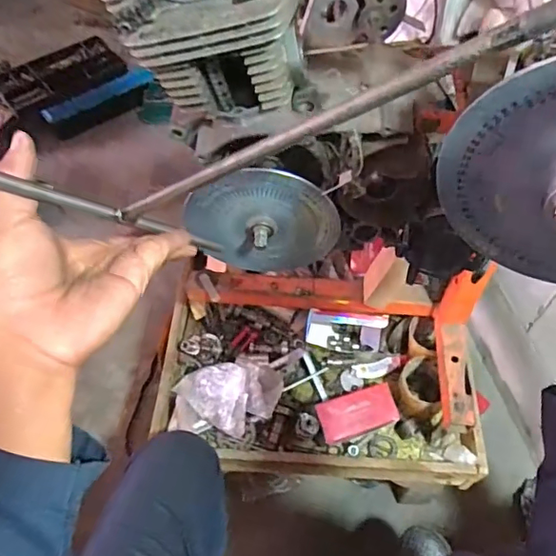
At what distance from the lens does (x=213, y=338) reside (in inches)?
39.27

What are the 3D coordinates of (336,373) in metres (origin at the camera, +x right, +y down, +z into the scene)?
(0.106, 0.173, 0.952)

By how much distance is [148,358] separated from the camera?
125.9 centimetres

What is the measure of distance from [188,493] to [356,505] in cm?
49.8

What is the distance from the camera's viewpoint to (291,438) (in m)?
0.886

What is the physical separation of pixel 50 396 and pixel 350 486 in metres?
0.936

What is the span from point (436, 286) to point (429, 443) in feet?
0.882

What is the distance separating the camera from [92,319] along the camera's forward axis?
30.7 cm

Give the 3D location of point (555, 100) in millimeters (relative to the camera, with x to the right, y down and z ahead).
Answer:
(132, -84, 250)

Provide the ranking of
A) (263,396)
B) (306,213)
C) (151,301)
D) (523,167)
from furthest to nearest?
(151,301) → (263,396) → (306,213) → (523,167)

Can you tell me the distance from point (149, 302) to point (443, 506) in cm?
78.9

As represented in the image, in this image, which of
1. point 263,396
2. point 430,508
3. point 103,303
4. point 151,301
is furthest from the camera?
point 151,301

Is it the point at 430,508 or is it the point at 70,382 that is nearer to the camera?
the point at 70,382

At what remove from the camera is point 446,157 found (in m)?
0.304

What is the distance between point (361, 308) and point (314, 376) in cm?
16.0

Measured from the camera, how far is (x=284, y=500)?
109.2 cm

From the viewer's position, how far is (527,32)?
0.219m

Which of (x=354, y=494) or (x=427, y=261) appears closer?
(x=427, y=261)

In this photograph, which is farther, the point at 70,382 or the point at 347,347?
the point at 347,347

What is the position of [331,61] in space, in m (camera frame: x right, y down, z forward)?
(0.055, -0.218, 0.539)

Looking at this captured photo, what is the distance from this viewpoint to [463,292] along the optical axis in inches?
31.15

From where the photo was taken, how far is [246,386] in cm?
83.9

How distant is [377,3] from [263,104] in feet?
1.757
